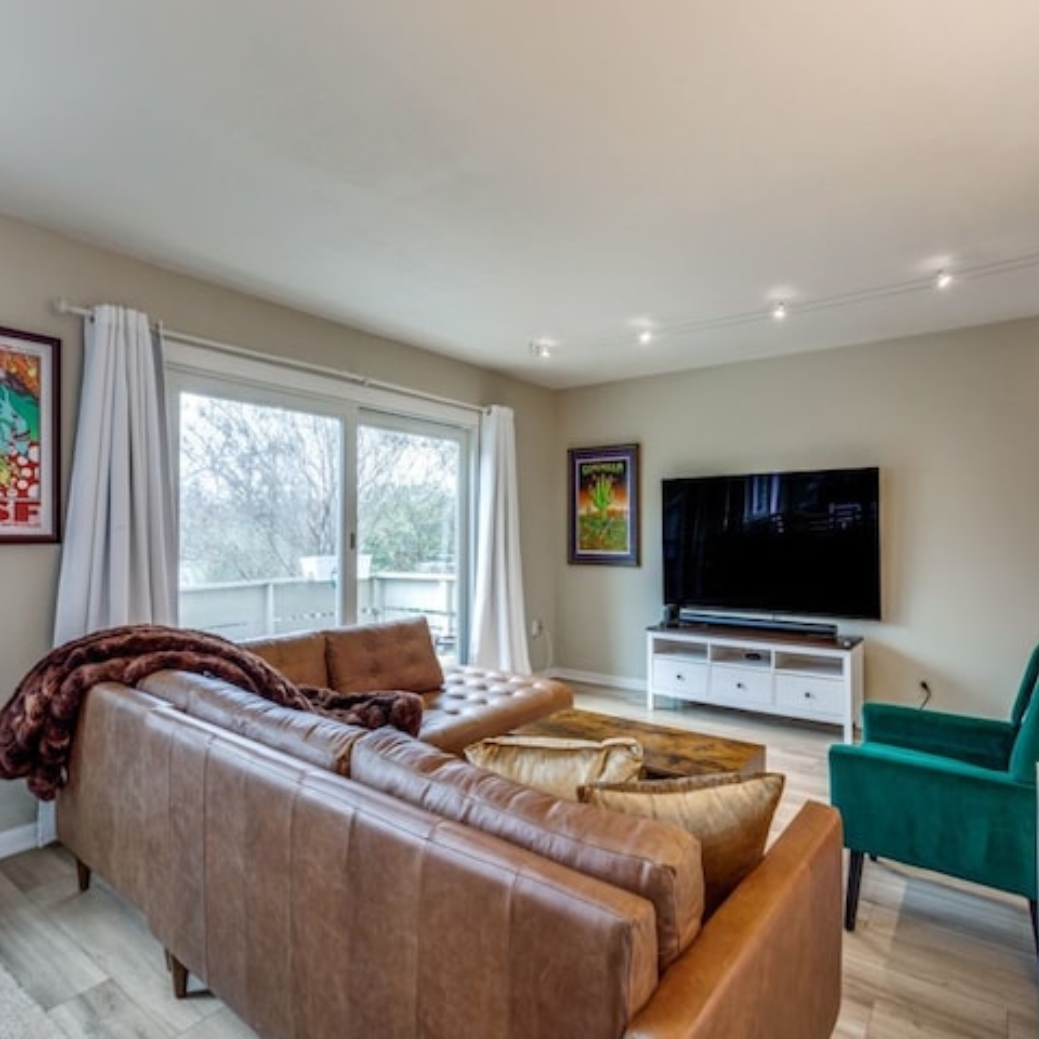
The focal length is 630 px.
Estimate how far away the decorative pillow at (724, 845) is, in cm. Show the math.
Endpoints: (579, 795), (783, 795)
Actual size ≈ 37.3 cm
Apparent size = 783 − 579 = 204 px
Distance = focal length × actual size ÷ apparent size = 630 × 37.3 ÷ 204 = 115.2 cm
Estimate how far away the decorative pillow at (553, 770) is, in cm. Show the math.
Endpoints: (466, 760), (643, 763)
Actual size ≈ 37.7 cm
Apparent size = √((643 − 466)² + (763 − 760)²) = 177 px
Distance = focal length × actual size ÷ apparent size = 630 × 37.7 ÷ 177 = 134.2 cm
